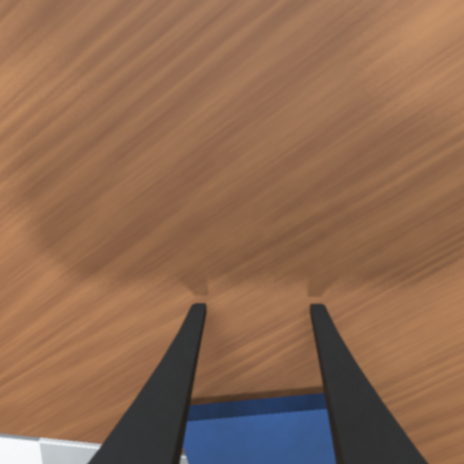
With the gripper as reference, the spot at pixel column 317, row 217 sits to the right.
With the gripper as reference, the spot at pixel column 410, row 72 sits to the right.
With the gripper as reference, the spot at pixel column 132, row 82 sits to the left.
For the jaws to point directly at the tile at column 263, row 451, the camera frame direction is down.
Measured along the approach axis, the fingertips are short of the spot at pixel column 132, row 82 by 1 cm.
